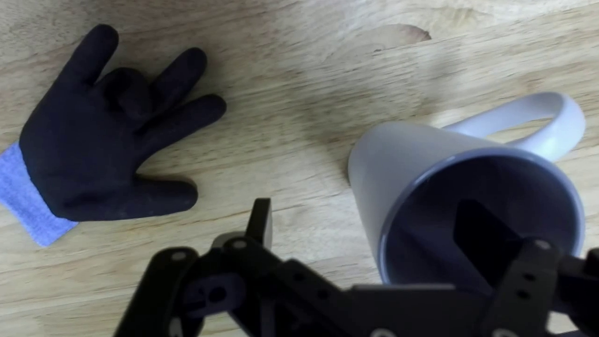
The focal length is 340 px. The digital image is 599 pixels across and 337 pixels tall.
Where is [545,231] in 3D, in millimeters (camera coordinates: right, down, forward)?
(110, 28, 154)

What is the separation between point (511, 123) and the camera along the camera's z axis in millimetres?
177

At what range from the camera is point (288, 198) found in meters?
0.268

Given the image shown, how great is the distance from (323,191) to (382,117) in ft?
0.233

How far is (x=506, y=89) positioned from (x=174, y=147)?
0.804 feet

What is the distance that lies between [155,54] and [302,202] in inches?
5.89

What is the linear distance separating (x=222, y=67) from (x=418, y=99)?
14.2cm

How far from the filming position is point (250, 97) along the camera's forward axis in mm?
246

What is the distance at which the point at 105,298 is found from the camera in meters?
0.290

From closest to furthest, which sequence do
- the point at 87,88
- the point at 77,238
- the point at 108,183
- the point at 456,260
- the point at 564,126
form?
the point at 564,126, the point at 456,260, the point at 87,88, the point at 108,183, the point at 77,238

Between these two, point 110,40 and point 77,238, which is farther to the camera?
point 77,238

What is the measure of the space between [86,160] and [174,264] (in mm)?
179

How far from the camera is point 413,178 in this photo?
136 millimetres

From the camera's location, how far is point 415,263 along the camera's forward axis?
0.630 feet

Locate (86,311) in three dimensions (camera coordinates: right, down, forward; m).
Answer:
(-0.183, 0.121, 0.294)

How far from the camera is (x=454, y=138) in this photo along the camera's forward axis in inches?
6.13

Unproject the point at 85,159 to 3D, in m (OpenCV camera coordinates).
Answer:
(-0.150, -0.007, 0.239)

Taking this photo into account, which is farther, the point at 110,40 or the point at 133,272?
the point at 133,272

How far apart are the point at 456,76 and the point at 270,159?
14.7cm

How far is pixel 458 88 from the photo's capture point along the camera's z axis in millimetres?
247

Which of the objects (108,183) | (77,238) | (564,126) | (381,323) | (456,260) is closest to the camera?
(381,323)

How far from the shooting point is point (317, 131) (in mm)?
254

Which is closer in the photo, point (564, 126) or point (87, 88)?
point (564, 126)
